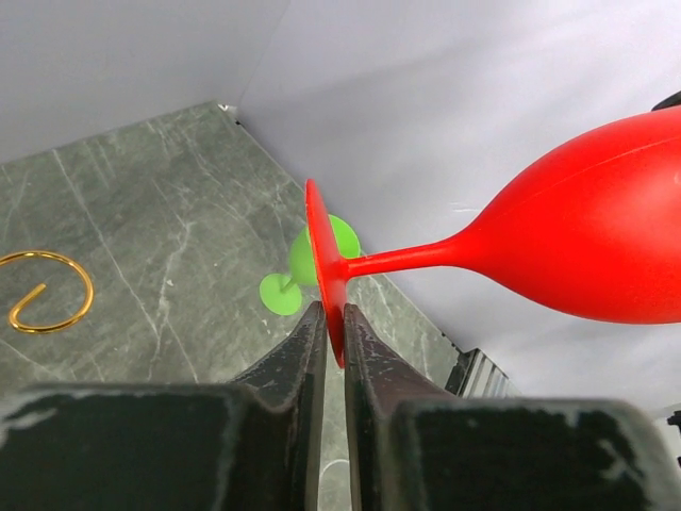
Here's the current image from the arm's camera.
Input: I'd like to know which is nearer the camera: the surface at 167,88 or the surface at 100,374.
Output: The surface at 100,374
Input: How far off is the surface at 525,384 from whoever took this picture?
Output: 85.4 cm
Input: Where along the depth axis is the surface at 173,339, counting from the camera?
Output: 54.1 cm
